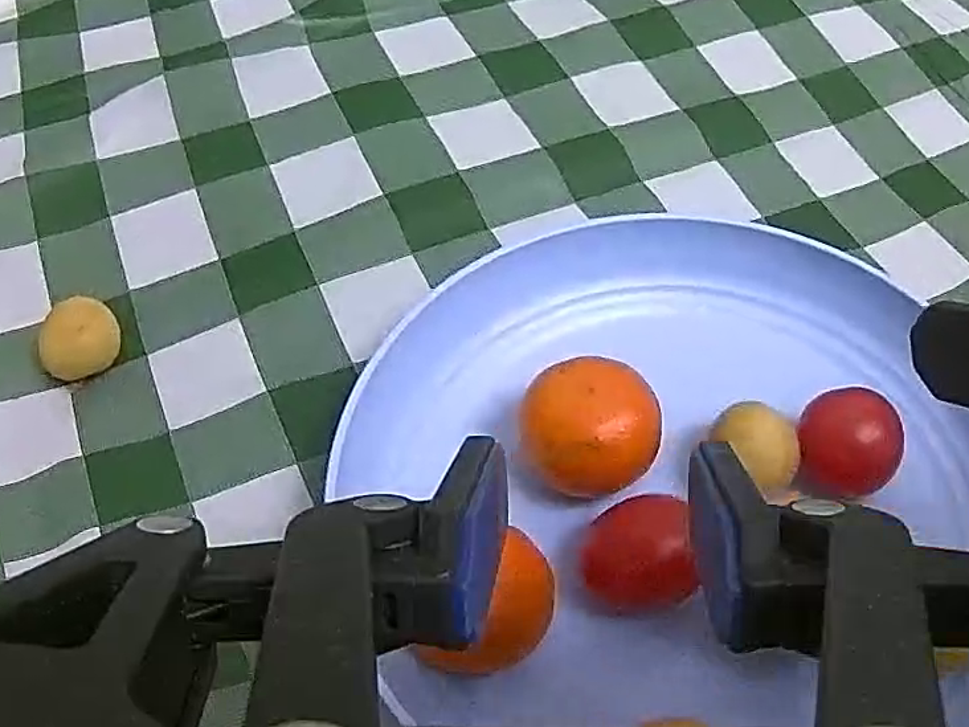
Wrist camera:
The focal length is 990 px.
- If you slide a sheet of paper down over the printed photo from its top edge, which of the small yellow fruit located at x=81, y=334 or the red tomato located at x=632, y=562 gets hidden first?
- the small yellow fruit
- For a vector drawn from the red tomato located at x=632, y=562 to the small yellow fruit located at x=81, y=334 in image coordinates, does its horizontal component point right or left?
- left
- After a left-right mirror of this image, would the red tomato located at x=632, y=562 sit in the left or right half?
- left
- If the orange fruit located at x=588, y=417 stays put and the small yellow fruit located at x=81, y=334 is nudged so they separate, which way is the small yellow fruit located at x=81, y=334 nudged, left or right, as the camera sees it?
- left
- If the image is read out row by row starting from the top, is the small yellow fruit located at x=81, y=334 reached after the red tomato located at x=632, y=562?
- no
